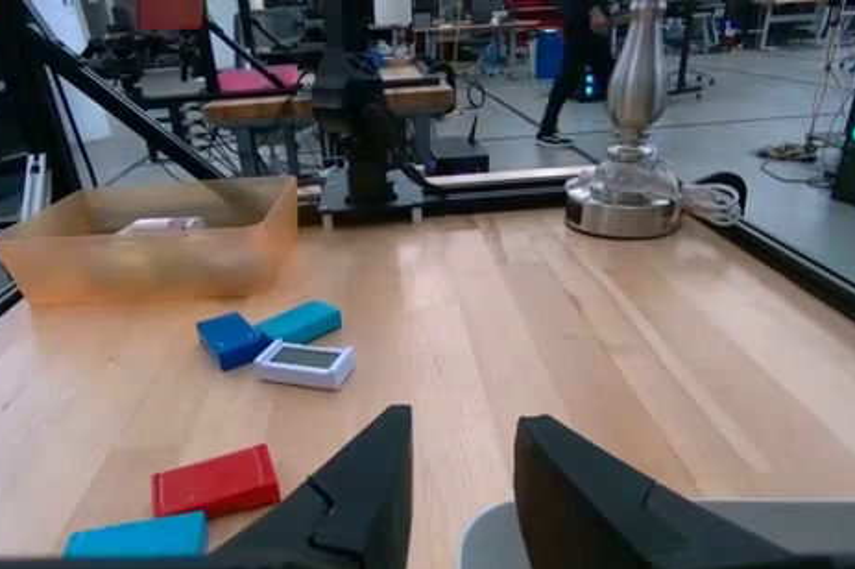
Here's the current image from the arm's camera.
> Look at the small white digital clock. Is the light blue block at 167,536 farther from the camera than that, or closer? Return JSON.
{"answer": "closer"}
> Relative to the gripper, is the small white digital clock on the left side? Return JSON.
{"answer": true}
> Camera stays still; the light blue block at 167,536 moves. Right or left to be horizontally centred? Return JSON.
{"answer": "right"}
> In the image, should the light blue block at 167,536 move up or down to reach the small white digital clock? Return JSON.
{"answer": "up"}
